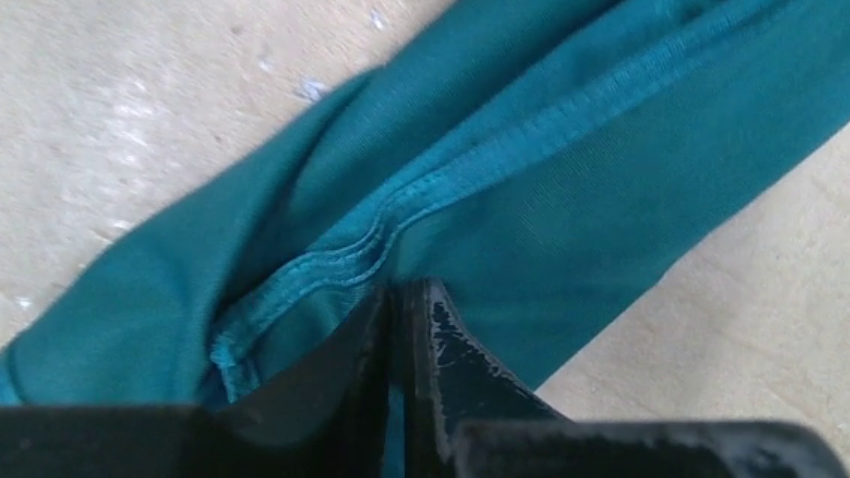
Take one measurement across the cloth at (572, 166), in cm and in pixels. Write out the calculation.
True size ≈ 8.8 cm
Edges: (449, 9), (659, 277)
Size in pixels = sqrt((659 - 449)^2 + (277 - 9)^2) = 340 px
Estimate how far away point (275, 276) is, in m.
0.15
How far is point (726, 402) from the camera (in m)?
0.18
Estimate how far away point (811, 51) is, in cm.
15.1
